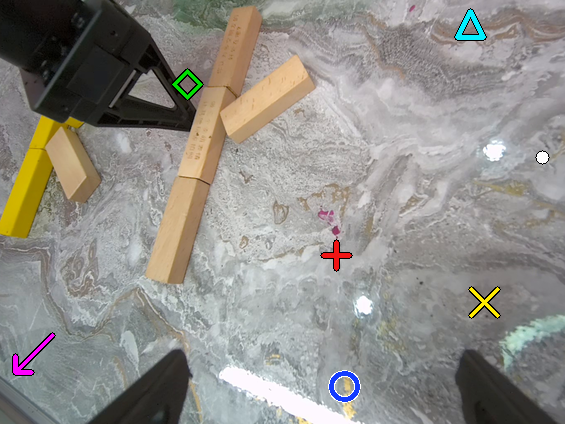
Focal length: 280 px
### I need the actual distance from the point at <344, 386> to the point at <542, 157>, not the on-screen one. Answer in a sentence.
The 3D distance between the point at <344, 386> and the point at <542, 157> comes to 0.160 m.

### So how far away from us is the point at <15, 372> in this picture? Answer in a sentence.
From the lens, the point at <15, 372> is about 0.292 m away.

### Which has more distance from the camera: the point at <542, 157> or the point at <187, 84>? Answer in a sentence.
From the camera's viewpoint, the farther of the point at <187, 84> and the point at <542, 157> is the point at <187, 84>.

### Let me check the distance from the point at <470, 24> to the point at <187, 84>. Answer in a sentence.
From the point at <470, 24> to the point at <187, 84> it is 0.242 m.

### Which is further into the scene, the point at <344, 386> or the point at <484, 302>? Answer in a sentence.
Of the point at <344, 386> and the point at <484, 302>, the more remote from the camera is the point at <344, 386>.

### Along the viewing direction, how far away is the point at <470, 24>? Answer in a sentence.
The camera is separated from the point at <470, 24> by 0.166 m.

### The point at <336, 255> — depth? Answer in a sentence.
From where the picture was taken, the point at <336, 255> is about 0.175 m away.

